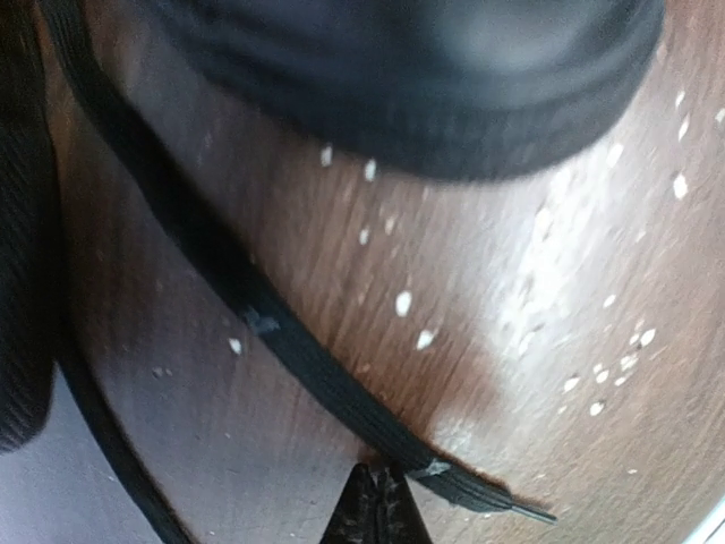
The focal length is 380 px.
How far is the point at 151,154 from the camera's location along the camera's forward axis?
0.077 meters

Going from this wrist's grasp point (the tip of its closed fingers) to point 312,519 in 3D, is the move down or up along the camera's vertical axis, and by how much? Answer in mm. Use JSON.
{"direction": "down", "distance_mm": 21}

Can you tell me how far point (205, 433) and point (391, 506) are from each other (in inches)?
2.27

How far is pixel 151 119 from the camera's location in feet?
0.245

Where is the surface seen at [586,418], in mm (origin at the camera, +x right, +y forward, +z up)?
(58, 88, -37)

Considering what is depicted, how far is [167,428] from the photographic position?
0.098 meters

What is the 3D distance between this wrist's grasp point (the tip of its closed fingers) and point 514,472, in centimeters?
3.9

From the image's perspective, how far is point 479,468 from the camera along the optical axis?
3.69 inches

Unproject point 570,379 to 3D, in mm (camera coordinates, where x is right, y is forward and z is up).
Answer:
(50, 85, -24)

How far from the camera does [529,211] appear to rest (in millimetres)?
75

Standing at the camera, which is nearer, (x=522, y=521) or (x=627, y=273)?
(x=627, y=273)

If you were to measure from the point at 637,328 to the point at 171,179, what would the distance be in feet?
0.392

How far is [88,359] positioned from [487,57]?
134 mm

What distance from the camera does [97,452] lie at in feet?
0.345

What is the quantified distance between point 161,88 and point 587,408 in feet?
0.440

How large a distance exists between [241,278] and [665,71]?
0.371 ft

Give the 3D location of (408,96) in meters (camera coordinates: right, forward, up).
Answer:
(0.007, 0.070, 0.037)

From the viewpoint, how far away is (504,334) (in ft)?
0.273

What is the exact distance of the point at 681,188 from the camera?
7.1cm

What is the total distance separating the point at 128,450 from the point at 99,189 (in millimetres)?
84

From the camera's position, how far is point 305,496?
0.329 ft

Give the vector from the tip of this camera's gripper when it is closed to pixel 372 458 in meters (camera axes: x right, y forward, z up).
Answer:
(-0.001, 0.000, 0.007)

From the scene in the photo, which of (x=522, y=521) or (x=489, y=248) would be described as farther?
(x=522, y=521)

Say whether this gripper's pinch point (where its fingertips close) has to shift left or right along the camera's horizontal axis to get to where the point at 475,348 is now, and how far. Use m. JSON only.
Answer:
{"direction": "right", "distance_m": 0.022}
